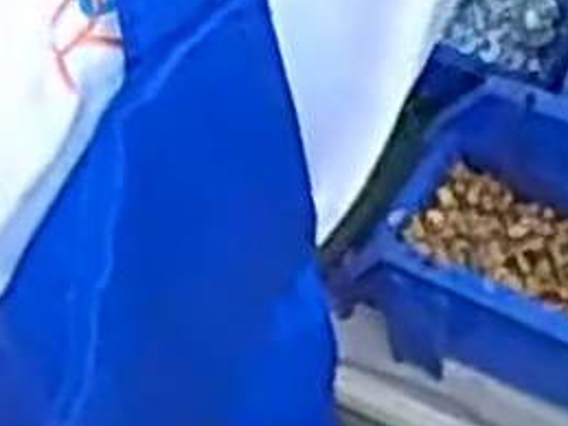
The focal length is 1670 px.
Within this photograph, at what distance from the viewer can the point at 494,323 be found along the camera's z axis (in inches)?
25.84

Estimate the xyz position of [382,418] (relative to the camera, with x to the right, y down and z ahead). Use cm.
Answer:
(3.9, 8.1, 67.2)

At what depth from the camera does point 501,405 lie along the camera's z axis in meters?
0.659

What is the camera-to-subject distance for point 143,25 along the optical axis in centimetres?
27.6

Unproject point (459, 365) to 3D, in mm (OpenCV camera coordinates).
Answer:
(68, 60, 664)

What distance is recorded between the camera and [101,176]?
282 mm

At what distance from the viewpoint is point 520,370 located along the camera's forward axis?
0.657 meters

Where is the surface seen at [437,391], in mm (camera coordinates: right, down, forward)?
(60, 70, 666)

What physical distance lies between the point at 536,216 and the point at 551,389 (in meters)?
0.076

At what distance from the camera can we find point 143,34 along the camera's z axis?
0.908ft

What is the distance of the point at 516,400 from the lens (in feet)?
2.159

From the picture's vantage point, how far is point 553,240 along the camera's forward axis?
27.00 inches

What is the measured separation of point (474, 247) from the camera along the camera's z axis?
26.78 inches
